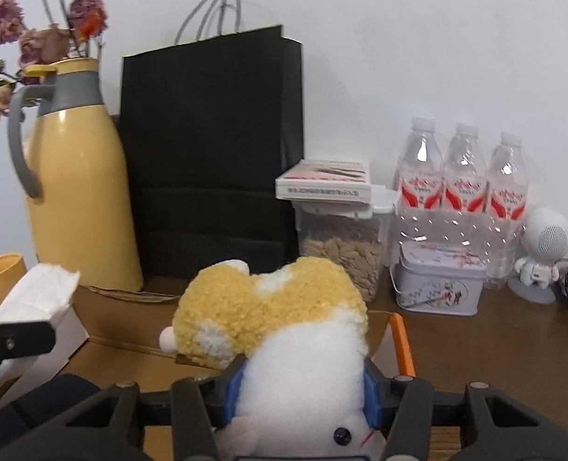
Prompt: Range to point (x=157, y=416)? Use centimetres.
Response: 8.3

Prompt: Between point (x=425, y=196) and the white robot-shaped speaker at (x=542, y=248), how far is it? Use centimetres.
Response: 18.7

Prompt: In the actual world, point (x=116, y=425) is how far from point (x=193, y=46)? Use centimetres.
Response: 44.0

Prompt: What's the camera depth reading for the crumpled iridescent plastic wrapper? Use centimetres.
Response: not in view

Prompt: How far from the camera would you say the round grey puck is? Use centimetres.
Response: round grey puck not visible

